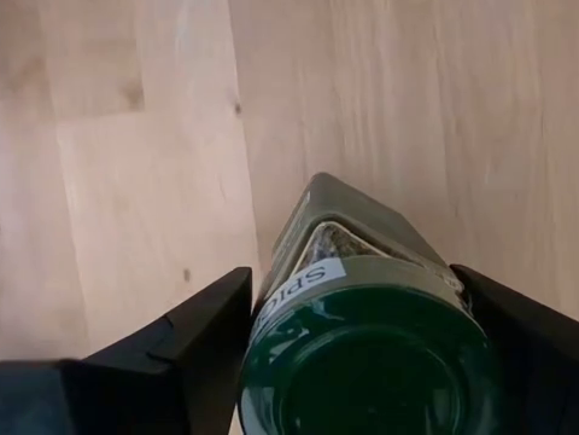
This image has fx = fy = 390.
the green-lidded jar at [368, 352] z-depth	62 mm
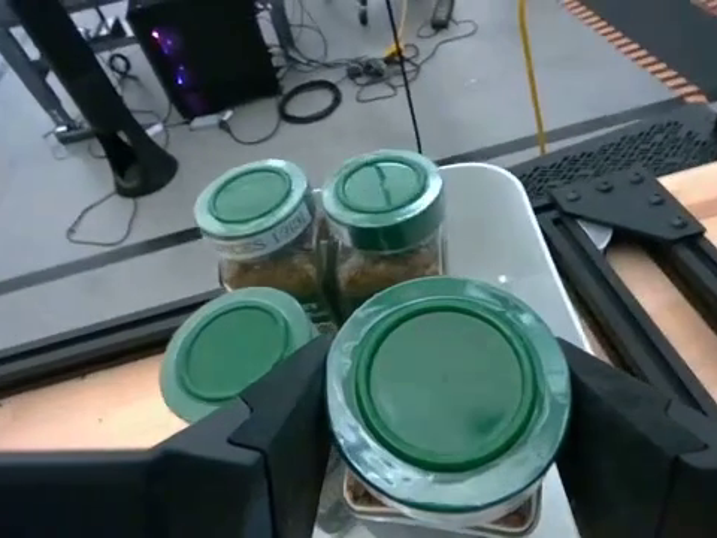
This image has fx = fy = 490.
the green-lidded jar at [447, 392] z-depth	84 mm
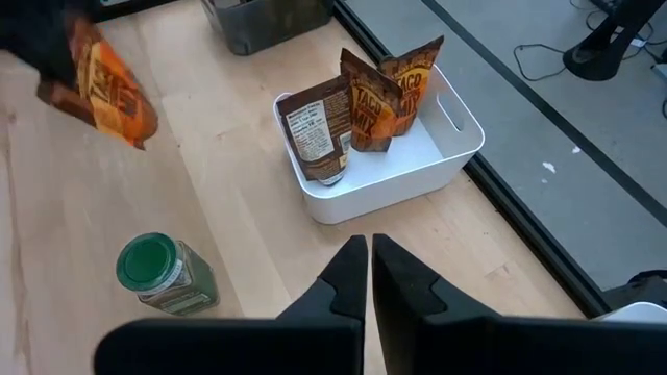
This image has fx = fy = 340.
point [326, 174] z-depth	390 mm
